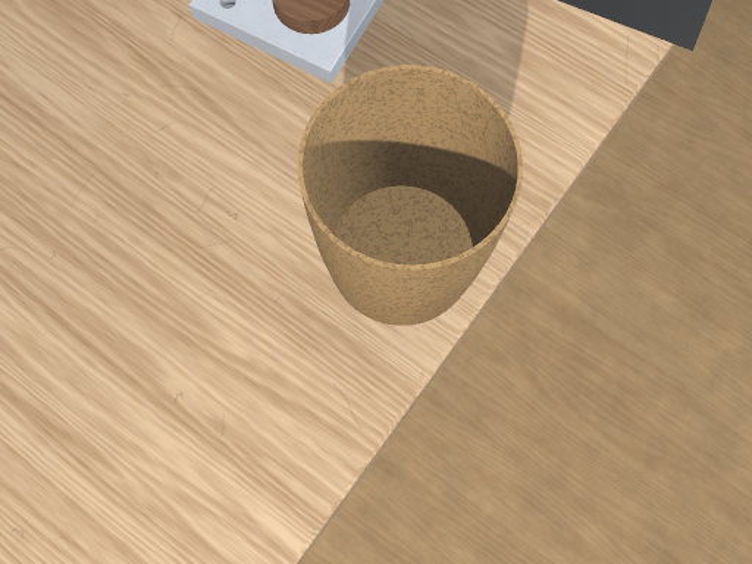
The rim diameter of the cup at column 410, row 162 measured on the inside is 7 cm.
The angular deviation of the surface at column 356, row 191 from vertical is 7°.
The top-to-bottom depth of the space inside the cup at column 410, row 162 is 8 cm.
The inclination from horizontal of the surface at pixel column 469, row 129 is 88°.
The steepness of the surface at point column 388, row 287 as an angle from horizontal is 88°.
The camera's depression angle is 73°.
